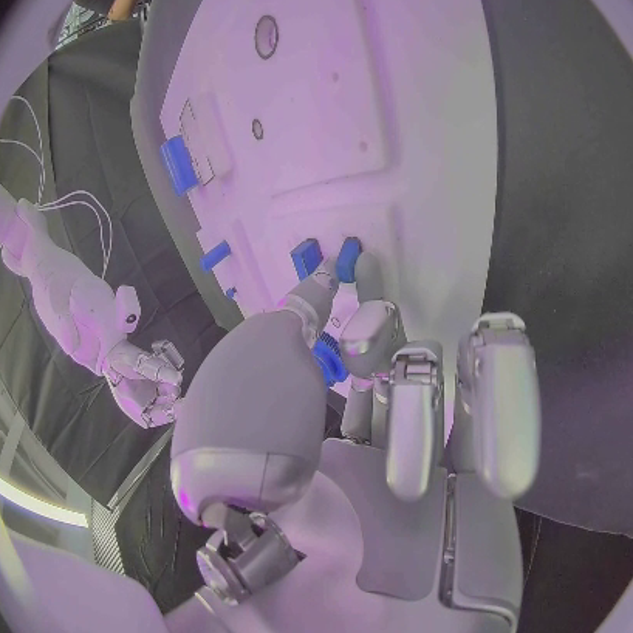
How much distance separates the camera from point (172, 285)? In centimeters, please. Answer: ~95.5 centimeters
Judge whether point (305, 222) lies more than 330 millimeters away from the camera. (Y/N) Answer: N
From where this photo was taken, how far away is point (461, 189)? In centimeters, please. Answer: ~7.2 centimeters
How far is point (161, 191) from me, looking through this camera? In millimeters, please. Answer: ~406 millimeters
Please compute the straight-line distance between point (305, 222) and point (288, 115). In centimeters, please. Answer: ~6.0 centimeters
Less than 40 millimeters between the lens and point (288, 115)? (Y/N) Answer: N
